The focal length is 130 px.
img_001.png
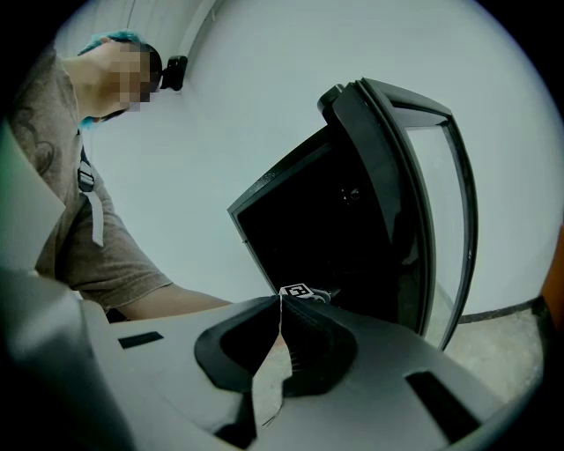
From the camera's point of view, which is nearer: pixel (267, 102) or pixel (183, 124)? pixel (267, 102)
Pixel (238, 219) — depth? 36.2 centimetres
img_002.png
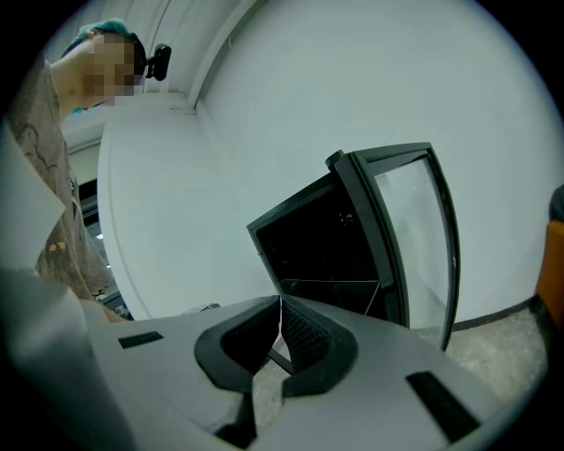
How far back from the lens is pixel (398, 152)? 18.6 centimetres
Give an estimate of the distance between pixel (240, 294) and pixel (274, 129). 115.1 centimetres
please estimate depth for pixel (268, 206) 90.8 centimetres
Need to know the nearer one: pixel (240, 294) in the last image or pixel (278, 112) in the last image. pixel (278, 112) in the last image
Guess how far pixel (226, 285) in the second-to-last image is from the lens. 84.9 centimetres
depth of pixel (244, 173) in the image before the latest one 83.8 centimetres
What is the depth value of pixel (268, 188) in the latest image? 86.6 centimetres
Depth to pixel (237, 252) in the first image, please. 95.8 centimetres
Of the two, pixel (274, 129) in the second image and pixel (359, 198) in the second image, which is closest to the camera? pixel (359, 198) in the second image
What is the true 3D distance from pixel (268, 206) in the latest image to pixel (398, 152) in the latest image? 78.9 centimetres
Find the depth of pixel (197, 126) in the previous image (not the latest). 91.8 centimetres
